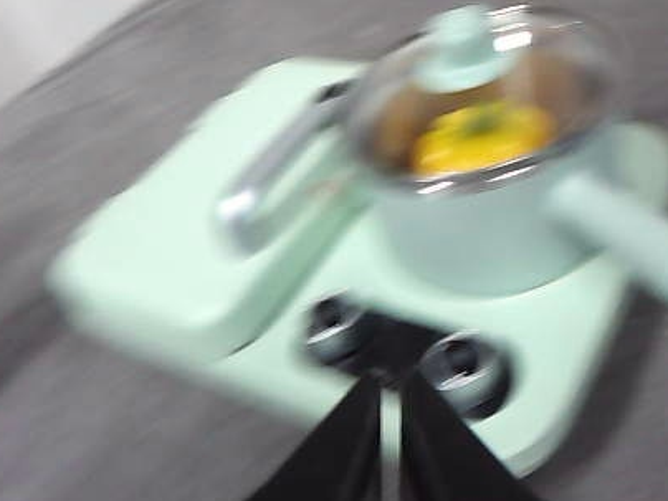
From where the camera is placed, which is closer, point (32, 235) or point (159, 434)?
point (159, 434)

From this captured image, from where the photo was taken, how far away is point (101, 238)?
1.732 ft

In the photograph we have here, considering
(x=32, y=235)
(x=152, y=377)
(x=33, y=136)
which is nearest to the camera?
(x=152, y=377)

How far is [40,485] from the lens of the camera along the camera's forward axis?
1.656ft

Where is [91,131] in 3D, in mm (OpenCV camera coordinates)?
(-262, -130, 829)

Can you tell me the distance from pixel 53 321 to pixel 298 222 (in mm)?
263

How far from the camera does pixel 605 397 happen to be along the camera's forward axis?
0.408 m

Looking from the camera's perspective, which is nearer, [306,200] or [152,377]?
[306,200]

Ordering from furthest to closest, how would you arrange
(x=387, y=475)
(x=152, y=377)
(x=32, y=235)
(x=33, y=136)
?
(x=33, y=136)
(x=32, y=235)
(x=152, y=377)
(x=387, y=475)

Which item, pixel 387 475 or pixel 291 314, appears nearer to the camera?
pixel 387 475

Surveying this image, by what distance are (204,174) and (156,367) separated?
0.465 feet

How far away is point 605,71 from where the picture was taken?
0.382 m

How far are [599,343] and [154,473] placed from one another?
282 millimetres

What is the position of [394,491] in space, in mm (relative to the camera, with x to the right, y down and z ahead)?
(33, 132, 415)

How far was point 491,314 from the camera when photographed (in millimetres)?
405

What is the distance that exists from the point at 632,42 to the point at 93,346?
0.506m

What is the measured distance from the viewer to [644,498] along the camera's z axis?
0.365 meters

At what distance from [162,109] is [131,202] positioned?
0.292 meters

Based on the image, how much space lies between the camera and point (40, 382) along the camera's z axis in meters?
0.574

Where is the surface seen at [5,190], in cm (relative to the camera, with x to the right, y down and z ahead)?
(-33.6, -6.2, 79.5)

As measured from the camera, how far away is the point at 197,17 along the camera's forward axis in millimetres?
957

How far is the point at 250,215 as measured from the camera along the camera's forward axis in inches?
17.51

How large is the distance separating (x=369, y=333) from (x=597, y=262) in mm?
133
